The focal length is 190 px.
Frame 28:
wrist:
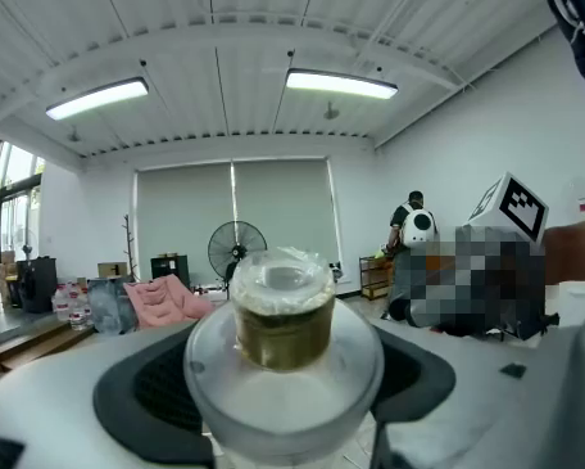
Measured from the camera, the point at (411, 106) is 2.5 meters away.
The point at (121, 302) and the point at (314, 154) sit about 4.1 meters from each other.
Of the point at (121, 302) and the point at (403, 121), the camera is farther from the point at (403, 121).
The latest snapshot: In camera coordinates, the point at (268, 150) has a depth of 3.2 meters.
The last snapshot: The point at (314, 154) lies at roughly 3.4 meters from the camera.
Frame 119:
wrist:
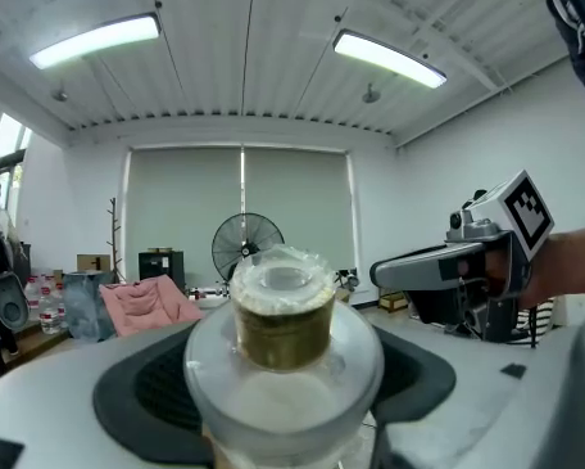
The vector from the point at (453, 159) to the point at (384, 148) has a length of 1.3 meters.
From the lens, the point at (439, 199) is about 2.8 meters away.
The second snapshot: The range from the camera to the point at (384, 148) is 3.3 meters.
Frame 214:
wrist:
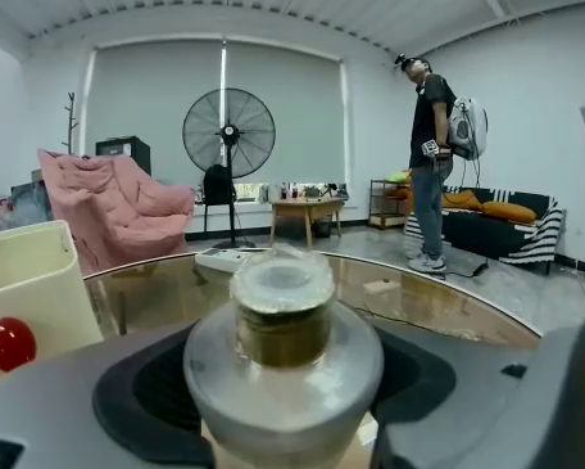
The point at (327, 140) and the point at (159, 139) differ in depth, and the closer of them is the point at (159, 139).
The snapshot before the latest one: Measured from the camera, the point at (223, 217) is 2.7 meters away.
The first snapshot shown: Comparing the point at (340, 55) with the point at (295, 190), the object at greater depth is the point at (295, 190).
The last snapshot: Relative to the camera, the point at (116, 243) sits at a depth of 0.6 meters.
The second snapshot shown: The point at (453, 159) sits 2.4 meters from the camera.
